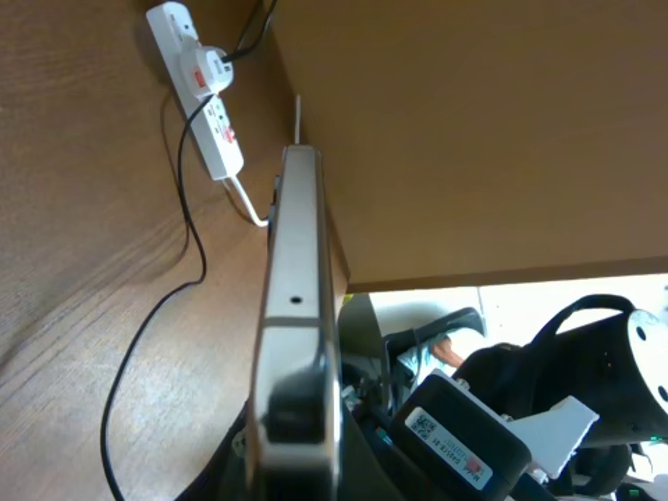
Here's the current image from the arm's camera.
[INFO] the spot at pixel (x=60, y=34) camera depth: 37.2 centimeters
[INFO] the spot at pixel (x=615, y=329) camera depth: 21.5 centimeters
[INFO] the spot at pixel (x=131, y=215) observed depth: 41.7 centimeters
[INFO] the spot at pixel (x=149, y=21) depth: 49.0 centimeters
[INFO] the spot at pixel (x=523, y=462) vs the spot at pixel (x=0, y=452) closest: the spot at pixel (x=523, y=462)
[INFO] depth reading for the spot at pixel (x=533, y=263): 94.6 centimeters
